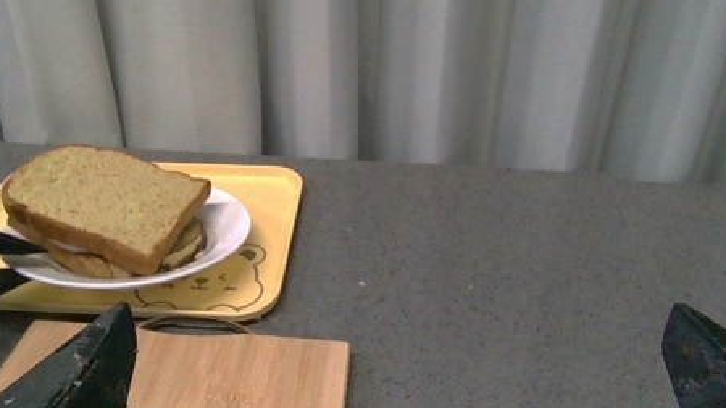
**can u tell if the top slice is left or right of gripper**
Left.

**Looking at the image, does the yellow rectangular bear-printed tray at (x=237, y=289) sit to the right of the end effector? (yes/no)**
No.

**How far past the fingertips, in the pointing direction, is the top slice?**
Approximately 353 millimetres.

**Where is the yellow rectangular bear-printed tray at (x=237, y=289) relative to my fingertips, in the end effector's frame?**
88 millimetres to the left, then 279 millimetres down, then 338 millimetres forward.

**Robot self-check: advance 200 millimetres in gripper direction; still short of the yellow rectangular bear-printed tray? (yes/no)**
Yes.

